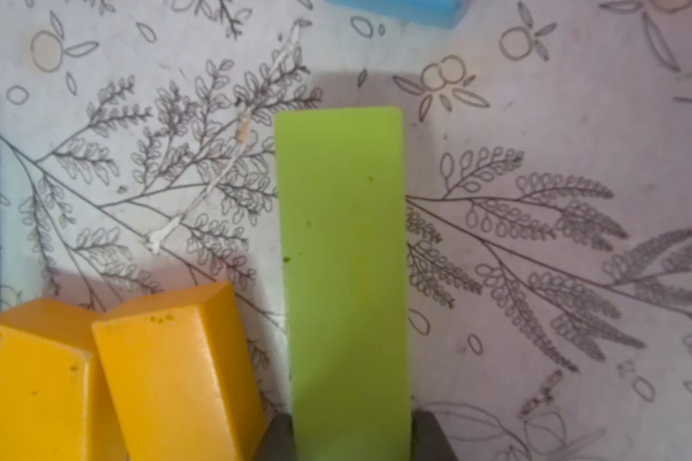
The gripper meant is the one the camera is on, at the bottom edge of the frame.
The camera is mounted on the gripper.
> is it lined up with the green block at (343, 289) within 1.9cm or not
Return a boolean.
False
